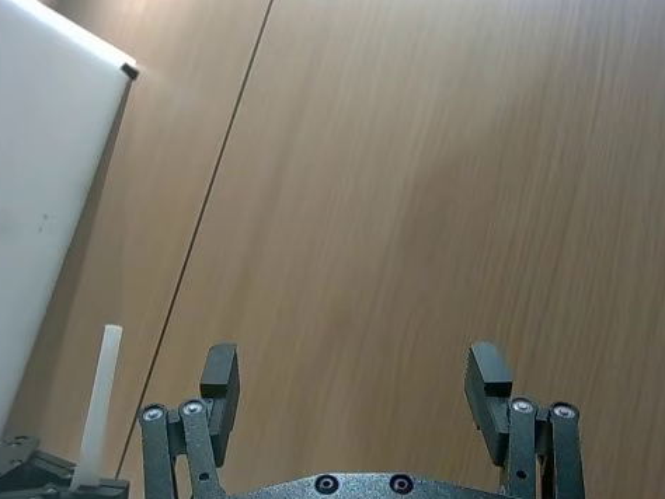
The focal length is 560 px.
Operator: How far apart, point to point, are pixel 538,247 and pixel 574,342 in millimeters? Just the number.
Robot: 68
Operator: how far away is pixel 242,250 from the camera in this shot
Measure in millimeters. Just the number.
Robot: 594
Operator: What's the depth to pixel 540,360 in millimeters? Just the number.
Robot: 353
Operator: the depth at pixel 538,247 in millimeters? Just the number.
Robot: 375
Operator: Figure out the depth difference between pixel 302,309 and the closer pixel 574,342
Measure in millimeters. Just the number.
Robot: 166
